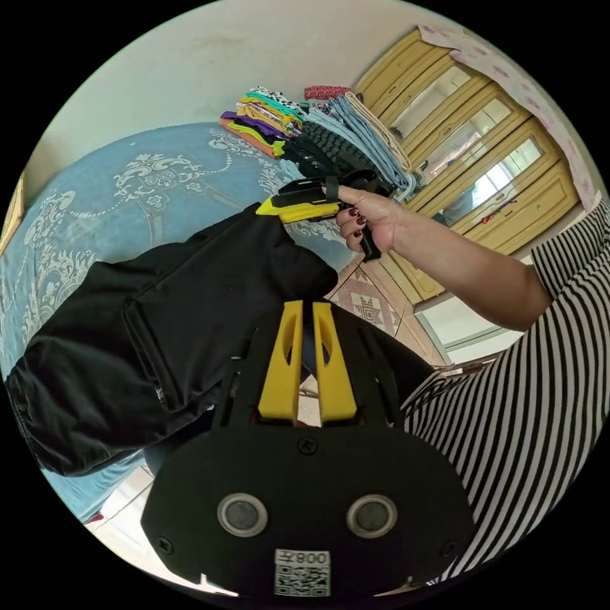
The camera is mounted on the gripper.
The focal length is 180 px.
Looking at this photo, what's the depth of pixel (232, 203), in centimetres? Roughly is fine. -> 32 cm
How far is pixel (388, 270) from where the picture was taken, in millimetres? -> 1325 mm
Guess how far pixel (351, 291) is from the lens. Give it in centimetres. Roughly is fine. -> 103 cm
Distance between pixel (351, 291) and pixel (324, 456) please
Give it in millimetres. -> 1027 mm
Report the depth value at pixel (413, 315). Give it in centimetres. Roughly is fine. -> 132 cm
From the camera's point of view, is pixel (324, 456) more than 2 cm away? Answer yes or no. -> Yes
